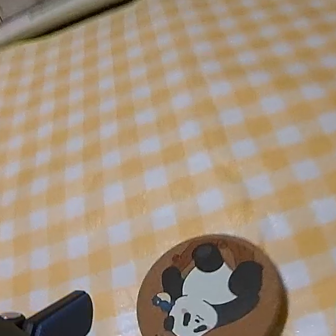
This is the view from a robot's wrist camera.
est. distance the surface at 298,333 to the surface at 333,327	0.9 in
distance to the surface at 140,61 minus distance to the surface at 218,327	8.7 in
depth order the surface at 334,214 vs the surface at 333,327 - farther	the surface at 334,214
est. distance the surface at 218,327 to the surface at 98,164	7.8 in
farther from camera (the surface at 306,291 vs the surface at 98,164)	the surface at 98,164
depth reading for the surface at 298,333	8.3 in
